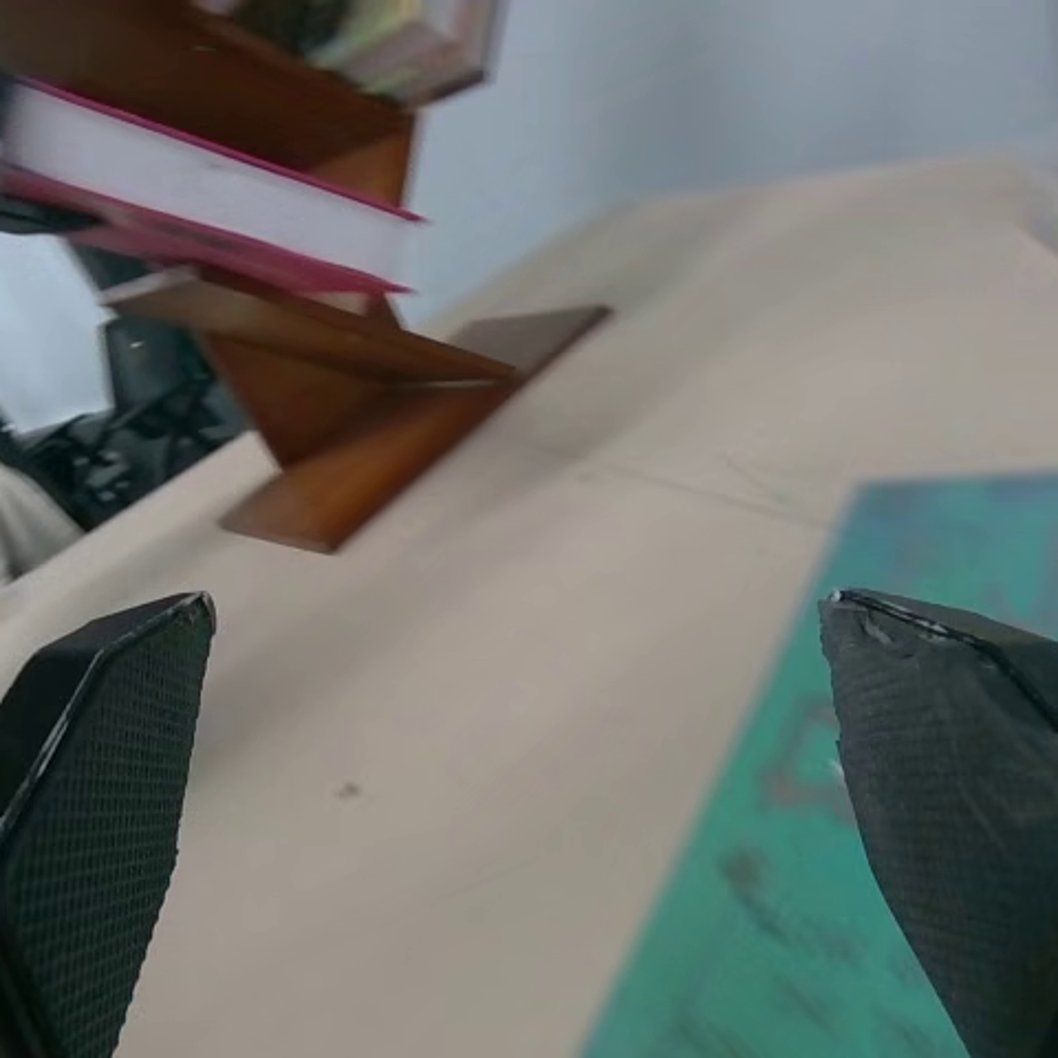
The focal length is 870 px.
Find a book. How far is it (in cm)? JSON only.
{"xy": [177, 199], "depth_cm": 38.4}
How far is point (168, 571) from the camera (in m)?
0.64
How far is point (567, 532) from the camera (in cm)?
41.9
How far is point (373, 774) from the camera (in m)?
0.34
